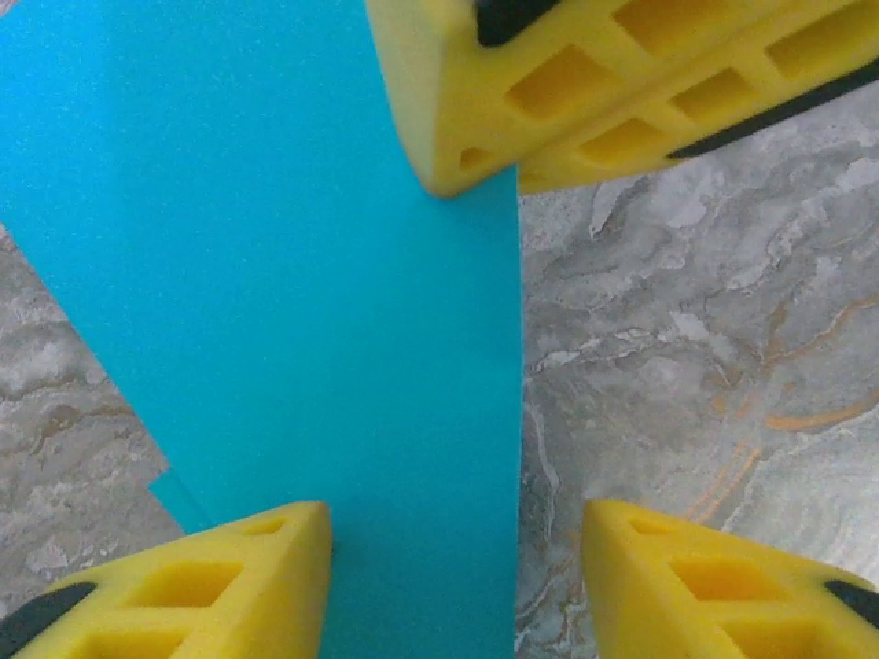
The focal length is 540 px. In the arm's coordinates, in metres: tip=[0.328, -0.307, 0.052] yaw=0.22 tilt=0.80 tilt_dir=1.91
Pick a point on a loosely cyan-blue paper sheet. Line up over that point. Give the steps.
Loosely cyan-blue paper sheet: at (304, 321)
Spot straight below the gripper: (462, 531)
Gap right in the image ≈ -0.030 m
Gap up in the image ≈ 0.040 m
Image right, in the arm's axes = (cos(yaw), sin(yaw)) = (cos(0.22), sin(0.22)) = (0.976, 0.218)
Image up, in the arm's axes = (-sin(yaw), cos(yaw)) = (-0.218, 0.976)
Move = gap right · image right + gap up · image up = -0.030 · (0.976, 0.218) + 0.040 · (-0.218, 0.976) = (-0.038, 0.033) m
Goal = tip + move = (0.328, -0.307) + (-0.038, 0.033) = (0.290, -0.274) m
Length of the move = √((-0.038)² + 0.033²) = 0.050 m
Lined up before moving (within 0.02 m)? 0.050 ≥ 0.02, so no
